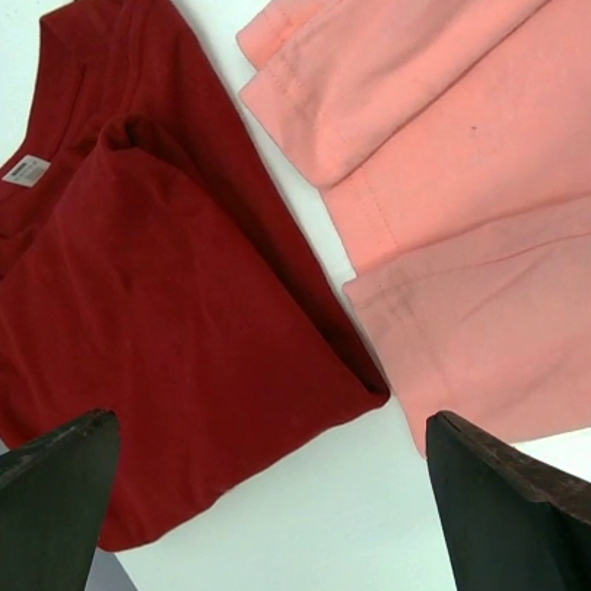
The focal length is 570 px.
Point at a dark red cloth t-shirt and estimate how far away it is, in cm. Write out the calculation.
Position in the image: (148, 285)
Edges: (28, 127), (234, 485)
Span in the image = sqrt((234 - 28)^2 + (485 - 127)^2) = 413 px
Physical span: about 24.8 cm
Distance from the camera = focal length * physical span / span in the image = 570 * 24.8 / 413 = 34.2 cm
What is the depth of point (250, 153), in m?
0.279
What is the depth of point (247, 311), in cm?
27.9
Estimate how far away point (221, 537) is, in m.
0.379
